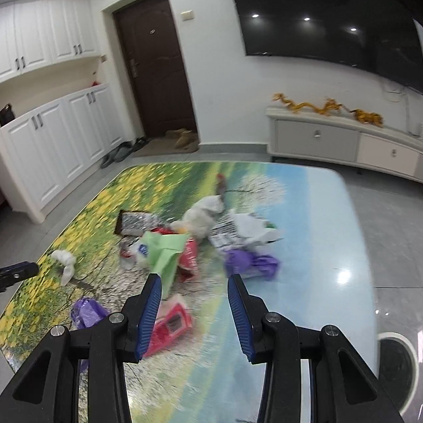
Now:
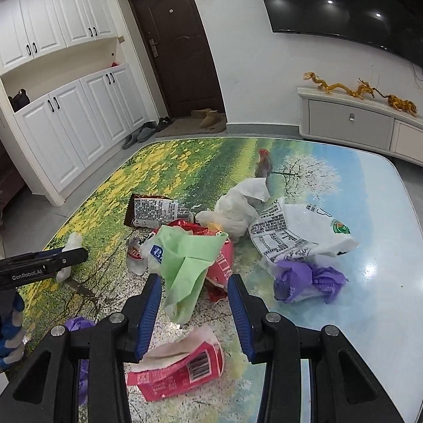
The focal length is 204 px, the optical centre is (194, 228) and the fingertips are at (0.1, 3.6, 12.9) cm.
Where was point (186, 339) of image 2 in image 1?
[164, 306]
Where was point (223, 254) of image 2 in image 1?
[189, 248]
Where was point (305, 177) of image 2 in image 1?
[257, 192]
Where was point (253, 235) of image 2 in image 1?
[211, 236]
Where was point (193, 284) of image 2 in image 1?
[169, 268]
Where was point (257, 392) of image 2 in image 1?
[221, 344]
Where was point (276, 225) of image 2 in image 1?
[228, 229]
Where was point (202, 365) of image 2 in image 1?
[178, 324]
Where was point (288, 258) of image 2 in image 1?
[234, 248]
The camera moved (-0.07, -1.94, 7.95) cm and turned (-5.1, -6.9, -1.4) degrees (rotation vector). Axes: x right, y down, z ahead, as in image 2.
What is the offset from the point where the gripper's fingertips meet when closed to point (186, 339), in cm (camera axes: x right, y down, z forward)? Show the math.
Same point in image 1: (164, 306)
Lens distortion: too large to triangulate
Depth by eye ≈ 13.5 cm
Right of the camera ≈ -0.6 cm
Down from the camera ≈ 8.2 cm
From the fingertips = (right, down, depth) − fingertips = (-0.6, 8.2, 13.5) − (0.1, 3.6, 12.9) = (-0.7, 4.6, 0.6) cm
Between the fingers? no
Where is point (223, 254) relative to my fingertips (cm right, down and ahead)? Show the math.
Same point in image 1: (189, 248)
Lens distortion: small
Without the rotation = (189, 248) rotated by (5.1, 6.9, 1.4) degrees = (213, 230)
Shift in y = 230 − 254 = -24 px
Pixels from centre = 230 − 228 = 2 px
Depth = (focal length × move down − pixels from centre × move ahead) ÷ shift = (204 × (-1.94) − 2 × 7.95) ÷ (-24) = (-395.76 − 15.9) ÷ (-24) = -411.66 ÷ (-24) = 17.2 cm
Right of the camera = (x − centre x) × depth ÷ focal length = (223 − 194) × 17.2 ÷ 204 = 2.4 cm
Down from the camera = (y − centre y) × depth ÷ focal length = (254 − 228) × 17.2 ÷ 204 = 2.2 cm
From the fingertips = (right, down, depth) − fingertips = (2.4, 2.2, 17.2) − (0.1, 3.6, 12.9) = (2.3, -1.4, 4.3) cm
Between the fingers? no
